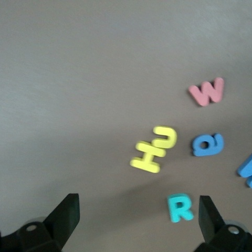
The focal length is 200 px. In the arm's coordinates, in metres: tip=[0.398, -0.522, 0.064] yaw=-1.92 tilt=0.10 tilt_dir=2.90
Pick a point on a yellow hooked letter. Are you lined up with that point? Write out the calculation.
Yellow hooked letter: at (171, 137)
Where the gripper would land: (142, 169)
Gap right in the image ≈ 0.032 m
Gap up in the image ≈ 0.039 m
Image right, in the arm's axes = (cos(yaw), sin(yaw)) = (cos(-1.92), sin(-1.92)) = (-0.342, -0.940)
Image up, in the arm's axes = (-sin(yaw), cos(yaw)) = (0.940, -0.342)
Move = gap right × image right + gap up × image up = 0.032 × (-0.342, -0.940) + 0.039 × (0.940, -0.342) = (0.026, -0.043) m
Target = tip + move = (0.398, -0.522) + (0.026, -0.043) = (0.424, -0.565) m
Distance to move = √(0.026² + (-0.043)²) = 0.050 m
Lined up (within 0.02 m)? 0.050 ≥ 0.02, so no
